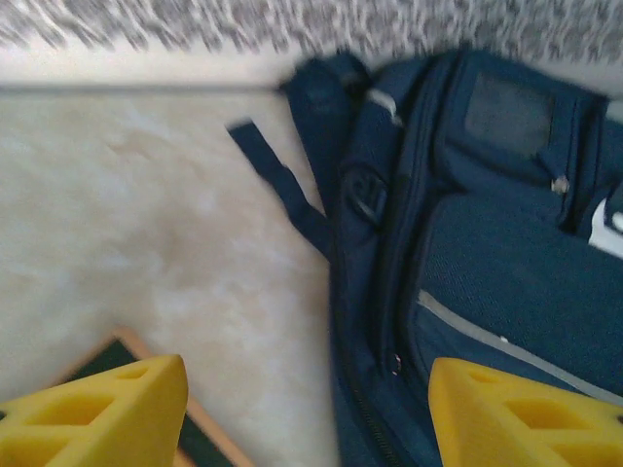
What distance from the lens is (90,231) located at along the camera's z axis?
10.46 inches

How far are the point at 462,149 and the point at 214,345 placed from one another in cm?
23.6

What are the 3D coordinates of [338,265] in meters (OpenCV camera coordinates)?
(0.021, 0.018, 0.240)

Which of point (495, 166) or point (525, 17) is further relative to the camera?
point (525, 17)

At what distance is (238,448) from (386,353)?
103 mm

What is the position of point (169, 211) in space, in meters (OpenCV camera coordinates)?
(-0.101, -0.019, 0.285)

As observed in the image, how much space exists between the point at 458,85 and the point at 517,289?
0.638ft

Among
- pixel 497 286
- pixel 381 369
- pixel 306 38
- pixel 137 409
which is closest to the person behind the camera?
pixel 137 409

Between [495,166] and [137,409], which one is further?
[495,166]

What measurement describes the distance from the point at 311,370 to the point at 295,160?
6.89 inches

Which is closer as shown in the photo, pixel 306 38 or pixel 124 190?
pixel 124 190

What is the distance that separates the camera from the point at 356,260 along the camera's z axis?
0.241 meters

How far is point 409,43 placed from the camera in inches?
14.59

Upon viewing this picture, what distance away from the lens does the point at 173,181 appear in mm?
299

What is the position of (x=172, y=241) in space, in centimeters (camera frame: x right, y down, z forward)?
(-9.5, 0.4, 27.5)

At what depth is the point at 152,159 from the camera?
0.997 feet

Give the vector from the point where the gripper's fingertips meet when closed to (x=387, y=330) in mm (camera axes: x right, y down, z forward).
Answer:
(47, 20, 128)

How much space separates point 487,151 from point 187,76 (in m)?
0.266

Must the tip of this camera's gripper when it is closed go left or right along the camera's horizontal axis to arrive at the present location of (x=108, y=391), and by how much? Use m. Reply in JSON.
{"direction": "left", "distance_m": 0.038}

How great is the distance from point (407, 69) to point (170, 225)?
25.6 centimetres

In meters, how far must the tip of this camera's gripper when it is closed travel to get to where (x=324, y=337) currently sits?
0.175

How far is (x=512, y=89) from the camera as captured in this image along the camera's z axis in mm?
350

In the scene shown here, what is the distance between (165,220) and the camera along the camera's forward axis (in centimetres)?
28.2

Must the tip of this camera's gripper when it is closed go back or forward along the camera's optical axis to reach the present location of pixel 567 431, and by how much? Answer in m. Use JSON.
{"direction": "back", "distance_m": 0.034}

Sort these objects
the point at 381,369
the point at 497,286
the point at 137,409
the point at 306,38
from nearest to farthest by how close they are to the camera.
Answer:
the point at 137,409
the point at 381,369
the point at 497,286
the point at 306,38

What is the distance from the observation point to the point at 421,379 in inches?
8.03

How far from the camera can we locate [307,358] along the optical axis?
0.836 ft
